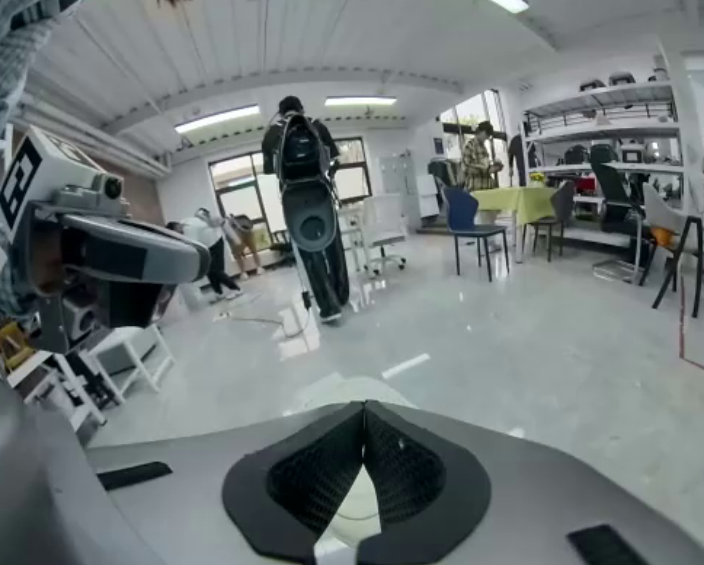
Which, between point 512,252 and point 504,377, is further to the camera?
point 512,252

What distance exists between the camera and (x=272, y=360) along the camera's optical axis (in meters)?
1.273

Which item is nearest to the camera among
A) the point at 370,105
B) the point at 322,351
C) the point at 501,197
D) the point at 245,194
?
the point at 322,351

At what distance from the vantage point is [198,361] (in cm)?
141.5

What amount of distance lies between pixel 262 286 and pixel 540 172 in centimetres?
411.9

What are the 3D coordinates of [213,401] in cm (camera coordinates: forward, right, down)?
(99.2, -76.3, 63.0)

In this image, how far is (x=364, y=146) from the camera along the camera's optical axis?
4.593 meters

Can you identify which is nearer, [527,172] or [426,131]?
[527,172]

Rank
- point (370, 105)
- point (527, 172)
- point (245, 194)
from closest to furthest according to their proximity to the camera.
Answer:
1. point (527, 172)
2. point (370, 105)
3. point (245, 194)

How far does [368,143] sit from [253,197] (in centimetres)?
281.6

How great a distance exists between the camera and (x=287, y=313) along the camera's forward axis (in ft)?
6.410

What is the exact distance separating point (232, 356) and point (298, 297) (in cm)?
99.8

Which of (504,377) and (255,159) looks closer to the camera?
(504,377)

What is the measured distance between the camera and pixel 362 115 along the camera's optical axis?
4.205m

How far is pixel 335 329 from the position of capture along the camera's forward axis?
148.9 centimetres

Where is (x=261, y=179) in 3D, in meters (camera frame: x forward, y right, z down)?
(4.494, -2.002, -2.273)

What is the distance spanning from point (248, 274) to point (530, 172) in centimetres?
518.2

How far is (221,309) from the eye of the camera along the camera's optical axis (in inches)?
100.02

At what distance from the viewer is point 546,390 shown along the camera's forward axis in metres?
0.613

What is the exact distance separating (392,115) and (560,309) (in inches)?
199.65

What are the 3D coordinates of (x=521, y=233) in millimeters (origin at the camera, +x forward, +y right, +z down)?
(1834, 1667, -510)

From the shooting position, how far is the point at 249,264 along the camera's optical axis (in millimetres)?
4423

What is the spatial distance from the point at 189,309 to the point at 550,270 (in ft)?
14.873
